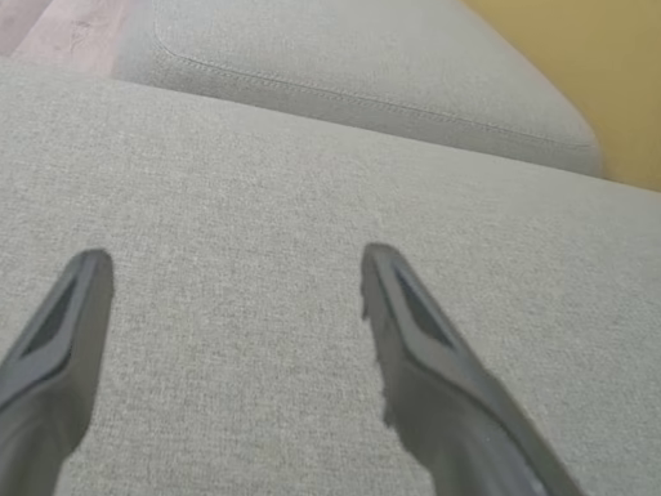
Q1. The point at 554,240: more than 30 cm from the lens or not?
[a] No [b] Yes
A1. b

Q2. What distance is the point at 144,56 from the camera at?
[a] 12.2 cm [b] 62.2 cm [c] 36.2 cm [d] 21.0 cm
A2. b

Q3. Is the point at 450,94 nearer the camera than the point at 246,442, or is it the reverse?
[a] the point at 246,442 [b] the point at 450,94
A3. a

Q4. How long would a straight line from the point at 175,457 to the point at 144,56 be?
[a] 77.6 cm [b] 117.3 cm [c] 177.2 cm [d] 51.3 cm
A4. d

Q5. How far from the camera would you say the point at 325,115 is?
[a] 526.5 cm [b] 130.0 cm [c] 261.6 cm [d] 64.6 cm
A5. d

